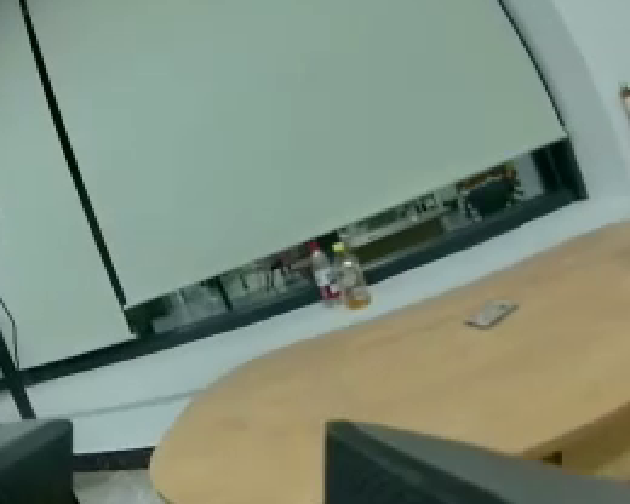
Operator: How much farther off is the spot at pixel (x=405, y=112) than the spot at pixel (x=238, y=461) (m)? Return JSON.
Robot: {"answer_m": 0.82}
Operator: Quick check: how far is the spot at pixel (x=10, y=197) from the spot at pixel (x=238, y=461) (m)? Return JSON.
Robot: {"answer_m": 1.68}
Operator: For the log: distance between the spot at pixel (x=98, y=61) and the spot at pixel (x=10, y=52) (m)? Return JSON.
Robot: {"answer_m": 0.59}
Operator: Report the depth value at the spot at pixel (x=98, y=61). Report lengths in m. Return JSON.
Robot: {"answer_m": 1.23}
